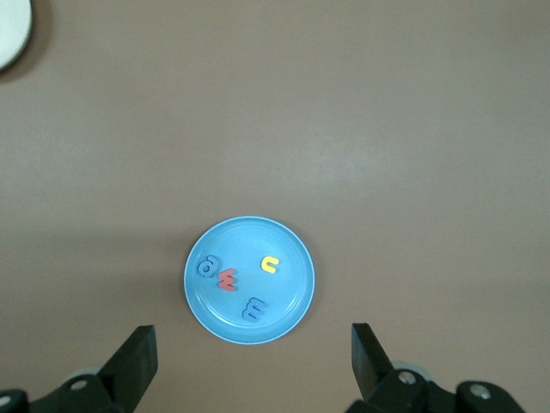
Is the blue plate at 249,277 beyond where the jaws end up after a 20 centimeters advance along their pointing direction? yes
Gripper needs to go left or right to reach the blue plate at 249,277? left
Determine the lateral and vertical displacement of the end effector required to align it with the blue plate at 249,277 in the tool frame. left: 2.8 centimeters, down: 9.0 centimeters
